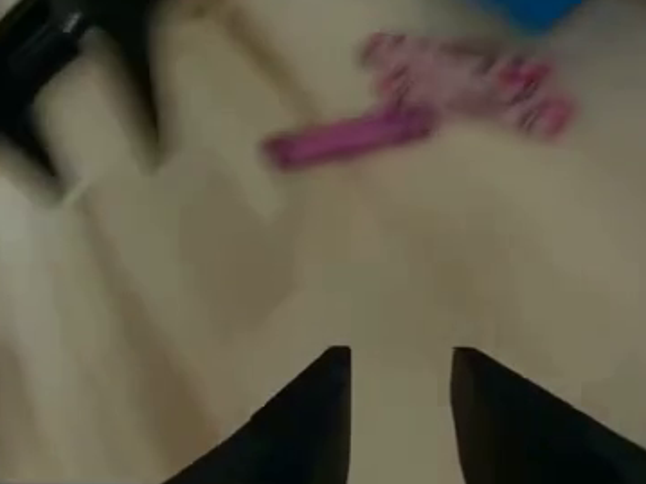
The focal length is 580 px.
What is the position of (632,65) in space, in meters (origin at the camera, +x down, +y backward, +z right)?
(-0.069, -0.225, 0.122)

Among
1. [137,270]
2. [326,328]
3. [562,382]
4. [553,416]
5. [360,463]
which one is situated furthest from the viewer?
[137,270]

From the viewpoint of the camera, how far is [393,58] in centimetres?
27.4

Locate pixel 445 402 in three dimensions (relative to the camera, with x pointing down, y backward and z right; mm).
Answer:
(58, -207, 44)

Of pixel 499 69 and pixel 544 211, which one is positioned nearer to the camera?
pixel 544 211

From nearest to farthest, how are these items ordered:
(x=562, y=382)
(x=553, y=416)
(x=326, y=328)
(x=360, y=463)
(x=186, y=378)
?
1. (x=553, y=416)
2. (x=562, y=382)
3. (x=360, y=463)
4. (x=326, y=328)
5. (x=186, y=378)

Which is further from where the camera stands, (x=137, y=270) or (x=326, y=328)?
(x=137, y=270)

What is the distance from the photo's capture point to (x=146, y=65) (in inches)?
6.73

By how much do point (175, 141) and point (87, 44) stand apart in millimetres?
140

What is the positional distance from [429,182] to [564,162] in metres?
0.055

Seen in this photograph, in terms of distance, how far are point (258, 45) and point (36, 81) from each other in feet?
0.609

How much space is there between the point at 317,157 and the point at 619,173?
0.132 meters

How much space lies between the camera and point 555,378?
7.58 inches

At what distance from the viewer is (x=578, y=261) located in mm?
205

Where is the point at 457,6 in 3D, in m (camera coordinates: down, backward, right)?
(-0.111, -0.279, 0.064)

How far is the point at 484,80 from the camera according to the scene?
0.246 m

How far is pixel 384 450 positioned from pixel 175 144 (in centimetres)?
20.9

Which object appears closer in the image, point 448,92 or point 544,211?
point 544,211

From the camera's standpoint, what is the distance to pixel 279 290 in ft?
0.854

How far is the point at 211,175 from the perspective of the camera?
310 millimetres

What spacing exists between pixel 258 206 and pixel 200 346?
0.072 meters

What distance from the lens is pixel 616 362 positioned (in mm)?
186

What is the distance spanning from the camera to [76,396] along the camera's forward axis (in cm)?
29.2
